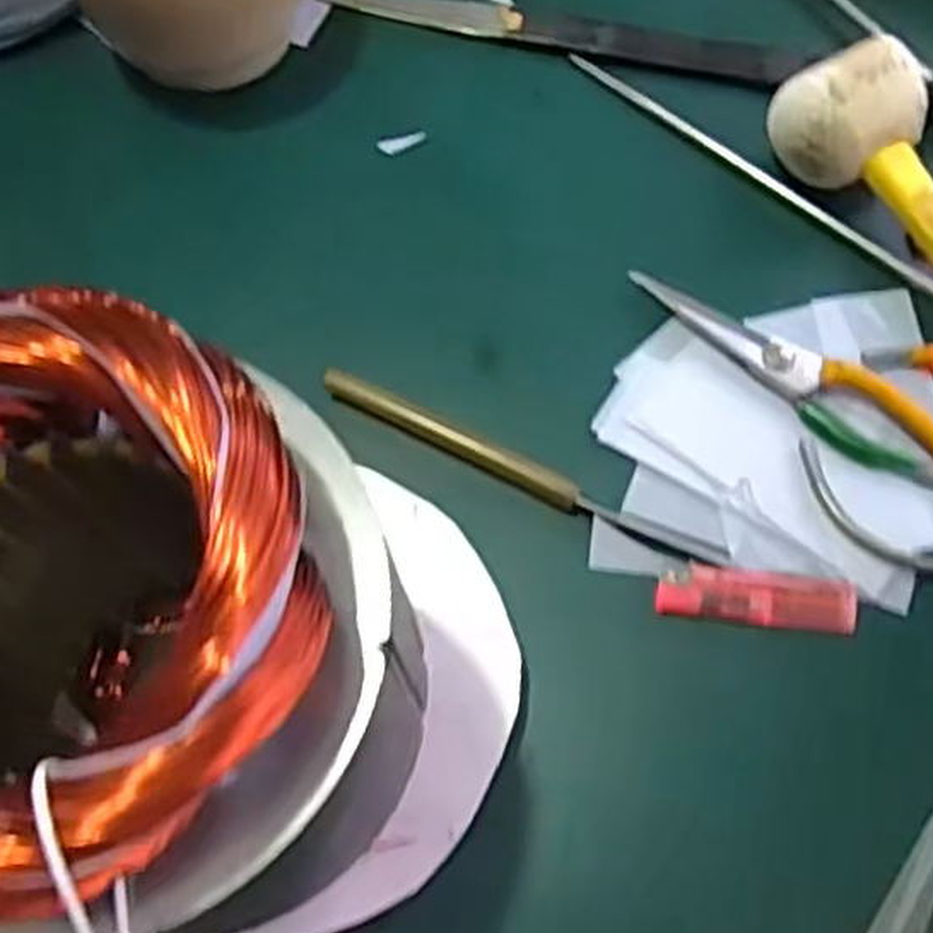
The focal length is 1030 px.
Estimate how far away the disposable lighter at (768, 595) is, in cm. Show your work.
Endpoints: (656, 586), (857, 612)
True span ≈ 8.0 cm
Span in pixels = √((857 − 656)² + (612 − 586)²) = 203 px
Distance = focal length × true span ÷ span in pixels = 1030 × 8.0 ÷ 203 = 40.6 cm
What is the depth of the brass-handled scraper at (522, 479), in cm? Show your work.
Endpoints: (324, 378), (712, 566)
True span ≈ 17.6 cm
Span in pixels = √((712 − 324)² + (566 − 378)²) = 431 px
Distance = focal length × true span ÷ span in pixels = 1030 × 17.6 ÷ 431 = 42.1 cm
